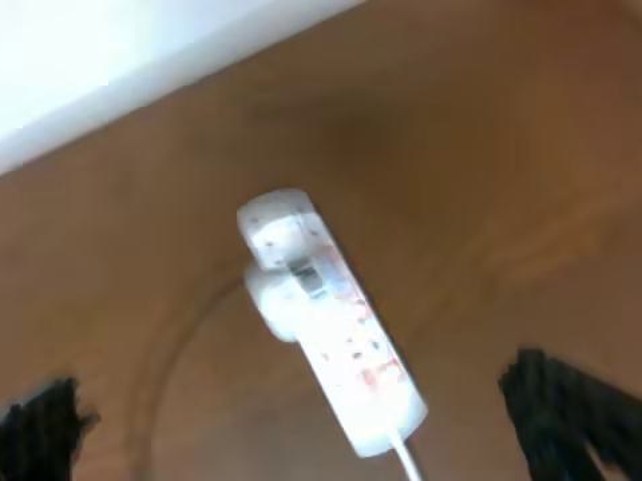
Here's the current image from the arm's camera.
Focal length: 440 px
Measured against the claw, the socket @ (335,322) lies right.
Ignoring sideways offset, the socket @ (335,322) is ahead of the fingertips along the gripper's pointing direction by 0.225m.
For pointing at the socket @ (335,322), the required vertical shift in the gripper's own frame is down.
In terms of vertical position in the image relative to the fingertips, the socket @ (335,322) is further up.
